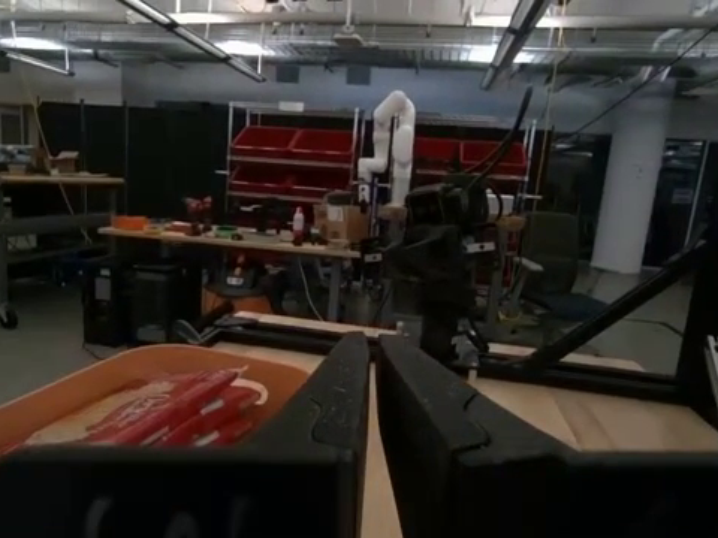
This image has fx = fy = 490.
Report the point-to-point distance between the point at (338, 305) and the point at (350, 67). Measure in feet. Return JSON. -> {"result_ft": 9}
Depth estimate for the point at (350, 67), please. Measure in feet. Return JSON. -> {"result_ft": 16}
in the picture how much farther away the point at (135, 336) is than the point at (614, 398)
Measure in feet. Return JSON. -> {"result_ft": 8}
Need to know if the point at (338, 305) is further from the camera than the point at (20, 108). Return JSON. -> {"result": false}
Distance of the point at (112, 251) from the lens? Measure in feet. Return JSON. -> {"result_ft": 11}
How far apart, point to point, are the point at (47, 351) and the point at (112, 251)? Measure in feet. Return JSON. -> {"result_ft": 3}
